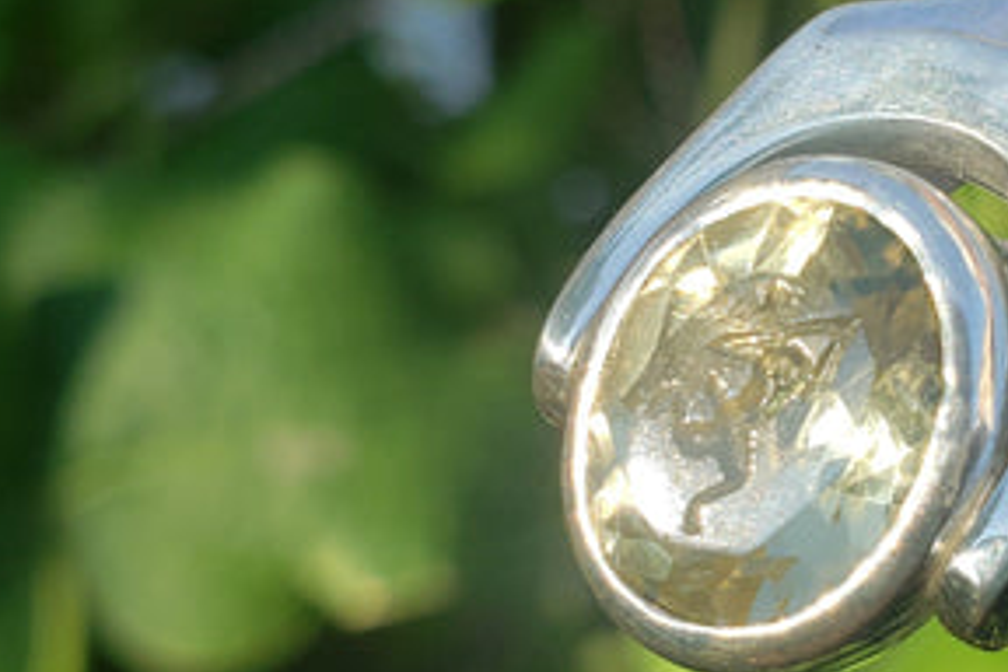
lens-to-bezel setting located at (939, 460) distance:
4.1 inches
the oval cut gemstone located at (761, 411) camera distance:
4.3 inches
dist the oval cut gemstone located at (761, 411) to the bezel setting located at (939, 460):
0.3 inches
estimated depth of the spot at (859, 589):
4.1 inches
